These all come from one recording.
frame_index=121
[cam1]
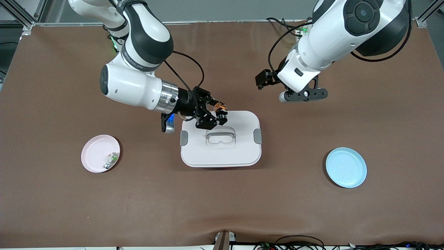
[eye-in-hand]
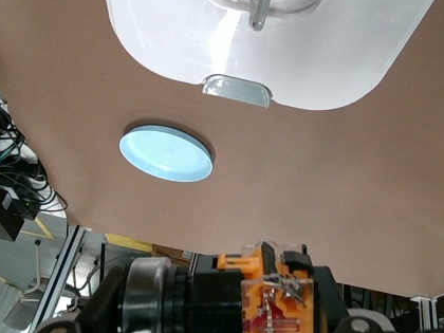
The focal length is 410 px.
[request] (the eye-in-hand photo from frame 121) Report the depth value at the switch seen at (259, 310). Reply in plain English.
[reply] Maybe 13.7 centimetres.
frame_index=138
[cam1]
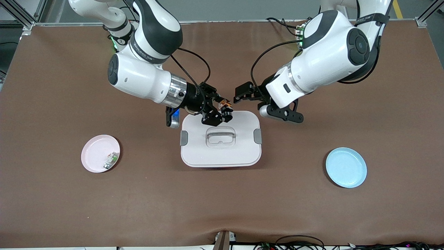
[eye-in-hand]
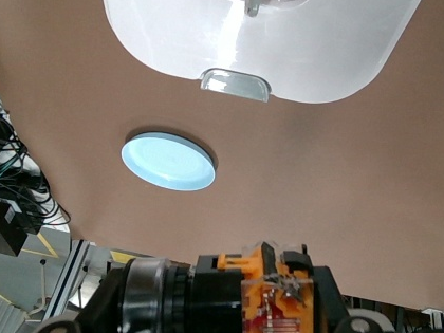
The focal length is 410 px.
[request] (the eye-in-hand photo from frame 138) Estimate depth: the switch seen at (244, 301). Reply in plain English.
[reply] It's 13.7 centimetres away.
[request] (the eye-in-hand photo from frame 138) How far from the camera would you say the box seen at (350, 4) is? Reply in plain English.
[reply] 27.8 centimetres from the camera.
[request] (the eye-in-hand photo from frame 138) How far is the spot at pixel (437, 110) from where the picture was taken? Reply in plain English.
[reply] It's roughly 54.9 centimetres from the lens.
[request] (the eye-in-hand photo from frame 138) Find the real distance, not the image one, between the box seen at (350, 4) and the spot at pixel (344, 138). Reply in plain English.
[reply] Straight line: 38.7 centimetres.
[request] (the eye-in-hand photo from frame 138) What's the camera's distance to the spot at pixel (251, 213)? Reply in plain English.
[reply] 92.8 centimetres.
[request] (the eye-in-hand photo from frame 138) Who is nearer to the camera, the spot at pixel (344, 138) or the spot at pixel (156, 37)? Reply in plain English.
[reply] Pretty sure it's the spot at pixel (156, 37).
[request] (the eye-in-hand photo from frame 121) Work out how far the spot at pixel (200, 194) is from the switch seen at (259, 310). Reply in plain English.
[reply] Around 81.4 centimetres.
